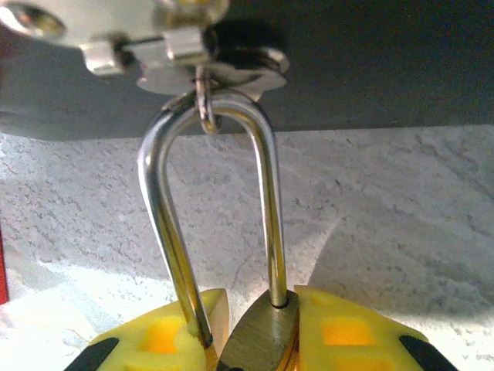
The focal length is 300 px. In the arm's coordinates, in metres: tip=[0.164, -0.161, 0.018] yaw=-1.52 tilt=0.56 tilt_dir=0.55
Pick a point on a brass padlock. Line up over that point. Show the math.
Brass padlock: at (263, 339)
Going straight down, the gripper lands at: (255, 300)
Offset right in the image ≈ 0.008 m
Offset up in the image ≈ -0.003 m
Image right, in the arm's axes = (cos(yaw), sin(yaw)) = (cos(-1.52), sin(-1.52)) = (0.051, -0.999)
Image up, in the arm's axes = (-sin(yaw), cos(yaw)) = (0.999, 0.051)
Move = offset right × image right + offset up × image up = 0.008 × (0.051, -0.999) + (-0.003) × (0.999, 0.051) = (-0.003, -0.008) m
Target = tip + move = (0.164, -0.161) + (-0.003, -0.008) = (0.161, -0.169) m
Distance to move = √((-0.003)² + (-0.008)²) = 0.009 m
Lined up before the move (within 0.02 m)? 0.009 < 0.02, so yes
